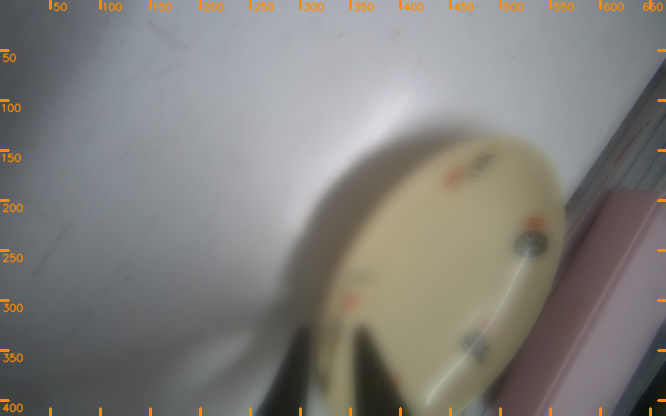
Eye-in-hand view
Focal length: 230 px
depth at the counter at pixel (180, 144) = 7 centimeters
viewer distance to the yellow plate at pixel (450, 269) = 12 centimeters
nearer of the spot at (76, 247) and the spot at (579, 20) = The spot at (76, 247)
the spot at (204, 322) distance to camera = 8 centimeters
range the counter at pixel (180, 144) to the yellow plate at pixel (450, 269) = 13 centimeters
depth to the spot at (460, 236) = 12 centimeters
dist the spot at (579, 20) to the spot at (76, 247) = 23 centimeters
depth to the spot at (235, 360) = 9 centimeters
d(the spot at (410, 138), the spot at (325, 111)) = 4 centimeters
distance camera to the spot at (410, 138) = 10 centimeters
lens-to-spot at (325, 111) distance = 8 centimeters
